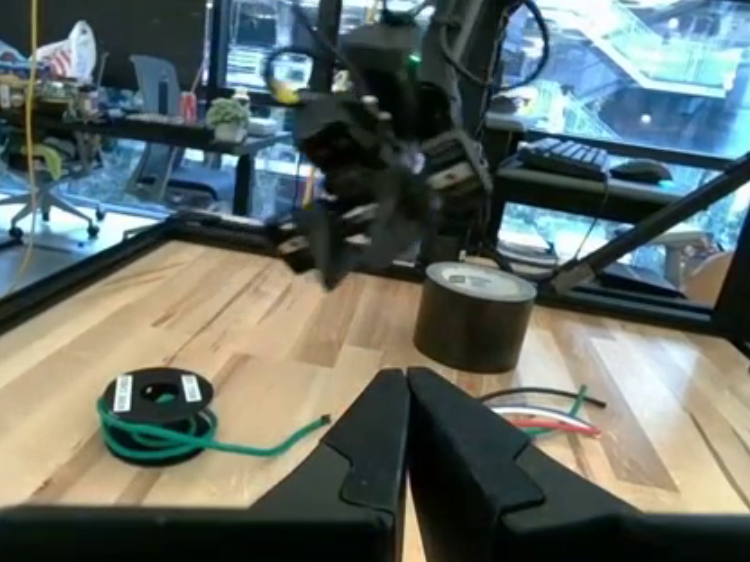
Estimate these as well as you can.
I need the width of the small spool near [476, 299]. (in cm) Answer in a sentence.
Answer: The width of the small spool near [476, 299] is 9.7 centimetres.
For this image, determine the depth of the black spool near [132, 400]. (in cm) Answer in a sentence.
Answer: The range from the camera to the black spool near [132, 400] is 36.7 centimetres.
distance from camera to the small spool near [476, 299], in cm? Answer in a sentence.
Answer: The distance from the camera to the small spool near [476, 299] is 51.6 centimetres.
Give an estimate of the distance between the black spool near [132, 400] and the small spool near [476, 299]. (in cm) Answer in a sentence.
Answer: From the black spool near [132, 400] to the small spool near [476, 299] it is 29.9 centimetres.
